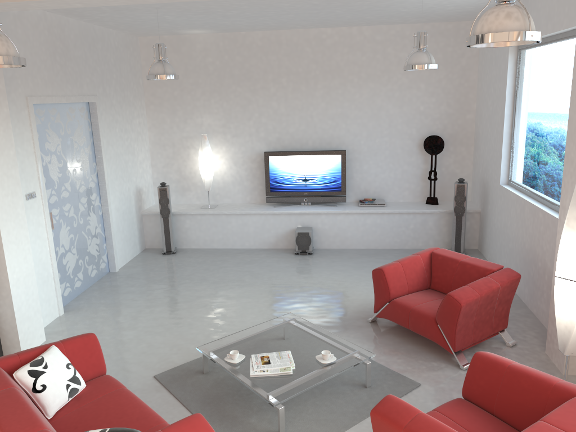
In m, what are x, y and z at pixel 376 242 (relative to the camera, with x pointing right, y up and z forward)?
(1.43, -0.43, 8.11)

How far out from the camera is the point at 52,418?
3.43m

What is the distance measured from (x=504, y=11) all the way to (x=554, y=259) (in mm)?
3277

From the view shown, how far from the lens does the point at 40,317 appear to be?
17.3 ft

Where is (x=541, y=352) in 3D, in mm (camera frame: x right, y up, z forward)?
(2431, -1311, 4775)

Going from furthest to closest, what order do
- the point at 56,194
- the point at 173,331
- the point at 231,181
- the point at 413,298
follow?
the point at 231,181 > the point at 56,194 > the point at 173,331 > the point at 413,298

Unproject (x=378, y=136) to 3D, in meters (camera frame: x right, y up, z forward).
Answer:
(1.50, 1.31, 8.29)

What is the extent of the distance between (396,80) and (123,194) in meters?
4.68

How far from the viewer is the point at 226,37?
8.18 metres

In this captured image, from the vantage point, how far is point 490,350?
15.9ft

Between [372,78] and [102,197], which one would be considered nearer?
[102,197]

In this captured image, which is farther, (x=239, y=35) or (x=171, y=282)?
(x=239, y=35)

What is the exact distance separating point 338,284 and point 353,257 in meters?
1.18

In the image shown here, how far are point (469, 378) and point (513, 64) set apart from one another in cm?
457

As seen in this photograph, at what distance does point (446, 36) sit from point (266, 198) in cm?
386

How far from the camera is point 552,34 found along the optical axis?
5150mm

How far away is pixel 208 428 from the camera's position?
2845 mm

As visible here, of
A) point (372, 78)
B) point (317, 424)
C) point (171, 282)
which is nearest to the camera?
point (317, 424)

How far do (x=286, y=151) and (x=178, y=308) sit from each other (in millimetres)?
3556

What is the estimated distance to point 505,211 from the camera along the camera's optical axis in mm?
6571

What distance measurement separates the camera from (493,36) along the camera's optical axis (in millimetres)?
2575

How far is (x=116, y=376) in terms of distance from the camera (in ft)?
15.1

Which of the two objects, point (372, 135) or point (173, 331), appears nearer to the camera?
point (173, 331)
